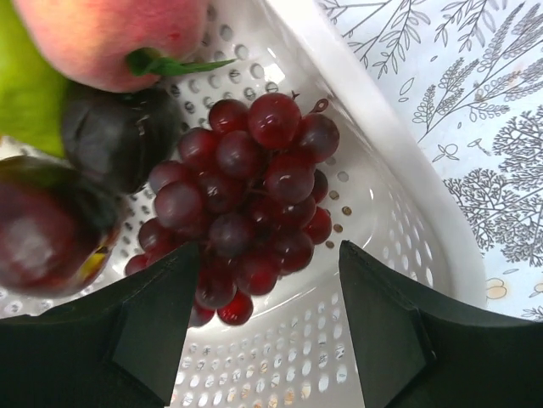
[request] Would moving the dark red grapes seen at (x=247, y=188) rightward in the camera view bring it horizontally closer to the dark purple round fruit seen at (x=120, y=137)?
A) no
B) yes
[reply] A)
[request] From the camera's view, which side of the dark purple round fruit seen at (x=120, y=137) should I push, left or right, to slide it away from the dark red grapes seen at (x=247, y=188)?
A) left
B) right
[reply] B)
